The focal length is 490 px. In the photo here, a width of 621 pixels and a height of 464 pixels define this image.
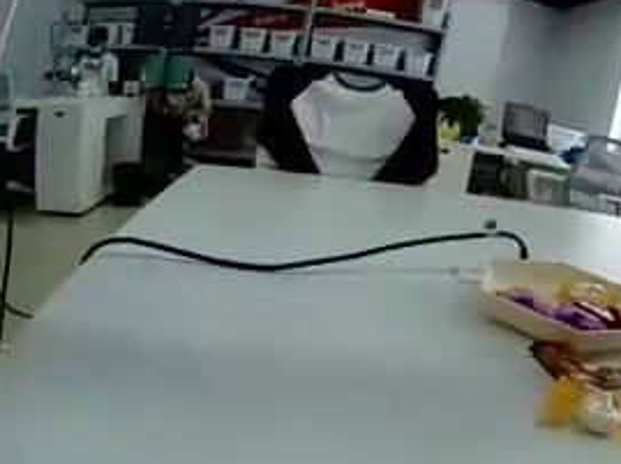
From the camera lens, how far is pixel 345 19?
15.613 ft

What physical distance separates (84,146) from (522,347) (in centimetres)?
321.2

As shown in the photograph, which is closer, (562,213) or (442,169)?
(562,213)

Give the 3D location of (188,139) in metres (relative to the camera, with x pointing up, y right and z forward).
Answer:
(0.822, -1.142, 4.268)

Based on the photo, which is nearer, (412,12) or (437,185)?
(437,185)

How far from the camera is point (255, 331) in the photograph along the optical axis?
40.9 centimetres

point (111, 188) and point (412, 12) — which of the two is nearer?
point (111, 188)

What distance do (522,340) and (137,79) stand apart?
489.9 cm

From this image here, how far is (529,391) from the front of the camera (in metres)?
0.338

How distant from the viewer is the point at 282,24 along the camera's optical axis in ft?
15.912

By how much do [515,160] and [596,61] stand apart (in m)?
1.996

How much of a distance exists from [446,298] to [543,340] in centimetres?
13.0

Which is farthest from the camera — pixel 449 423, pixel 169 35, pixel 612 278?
pixel 169 35

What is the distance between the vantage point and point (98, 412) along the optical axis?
0.286 meters

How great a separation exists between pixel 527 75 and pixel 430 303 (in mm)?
5191

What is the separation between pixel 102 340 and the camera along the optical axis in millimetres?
369

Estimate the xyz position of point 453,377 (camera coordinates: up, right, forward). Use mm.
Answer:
(-114, 109, 356)

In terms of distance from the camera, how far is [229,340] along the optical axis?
0.389 metres

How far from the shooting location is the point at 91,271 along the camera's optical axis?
496mm

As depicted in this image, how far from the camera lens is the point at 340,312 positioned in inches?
17.88

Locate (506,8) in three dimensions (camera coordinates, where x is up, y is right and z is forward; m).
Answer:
(2.488, 1.928, 4.563)

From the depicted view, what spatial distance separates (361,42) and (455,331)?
186.75 inches

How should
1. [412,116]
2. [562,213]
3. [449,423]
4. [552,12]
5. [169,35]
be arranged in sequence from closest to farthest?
[449,423] → [562,213] → [412,116] → [169,35] → [552,12]
